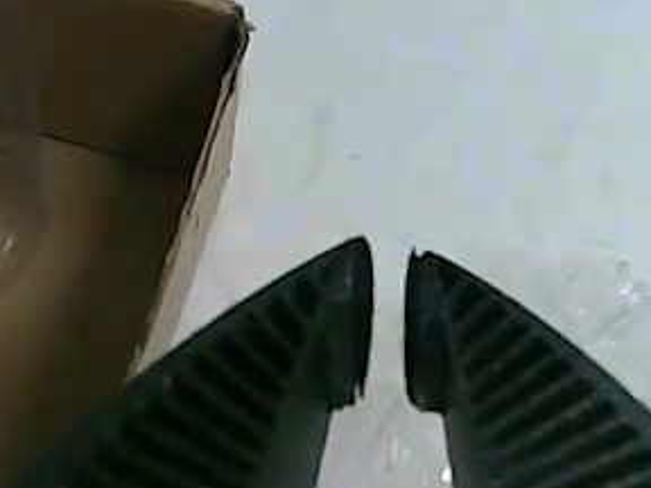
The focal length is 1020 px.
Tell me how far into the scene the point at column 582, row 249 sits, measured from the camera. Use cm. Answer: About 25.3 cm
Distance between the point at column 582, row 249 and the point at column 249, row 486 please
Use cm. Answer: About 17.4 cm
Compute the depth of the point at column 466, row 3 in camera coordinates. Use cm. Answer: About 30.5 cm
Camera-to-point at column 249, row 486 range in cm? Answer: About 9.6 cm
Is the point at column 55, row 68 further back in the scene than the point at column 615, row 199? Answer: No
what depth is the point at column 437, row 186 at
Use cm. Answer: About 25.9 cm
How far from the point at column 55, row 68 is the point at column 346, row 57 in cm? Answer: About 9.0 cm
